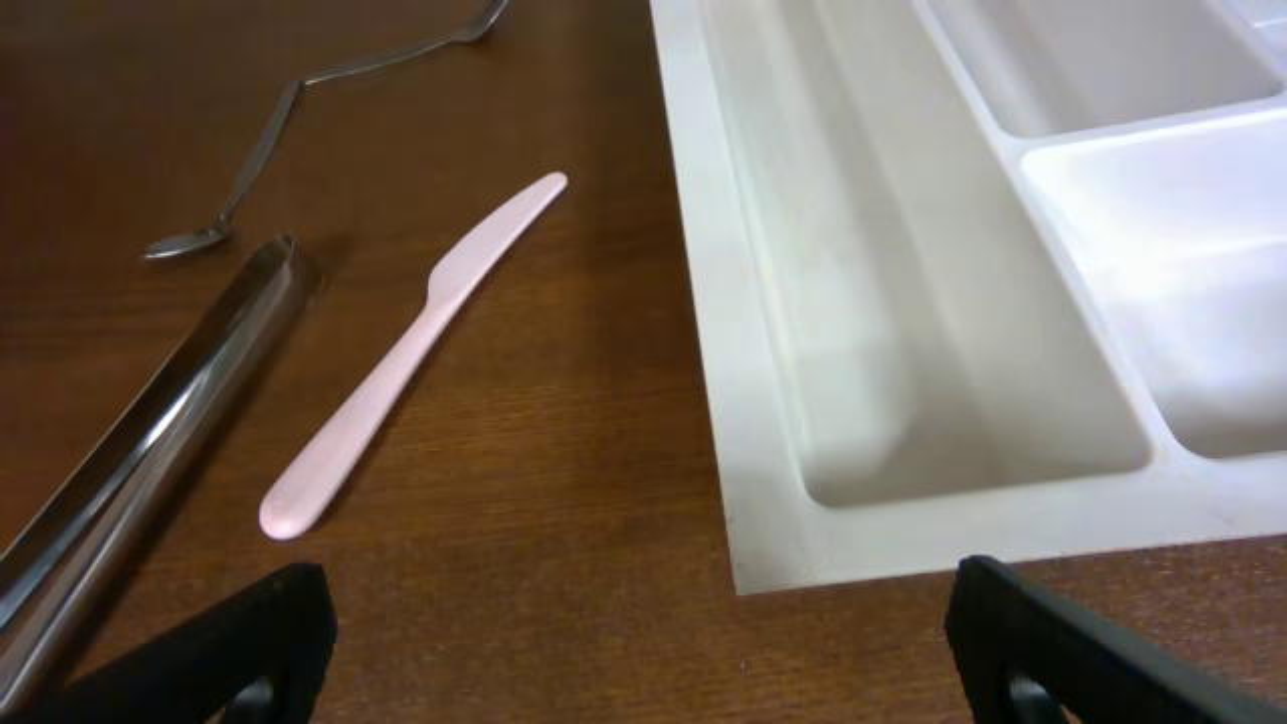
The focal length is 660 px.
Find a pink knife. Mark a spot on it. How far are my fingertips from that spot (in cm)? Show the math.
Where the fingertips would meet: pixel (640, 595), depth ≈ 9.5 cm
Pink knife: pixel (302, 493), depth ≈ 21.7 cm
Forward = object depth - fingertip depth = 21.7 - 9.5 = 12.2 cm
Right of the fingertips ≈ -11.4 cm
Down from the fingertips ≈ 1.0 cm
Total distance = sqrt(forward^2 + right^2 + down^2) = sqrt(12.2^2 + (-11.4)^2 + 1.0^2) = 16.7 cm
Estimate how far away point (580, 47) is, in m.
0.331
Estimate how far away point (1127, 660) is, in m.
0.063
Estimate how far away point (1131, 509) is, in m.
0.139
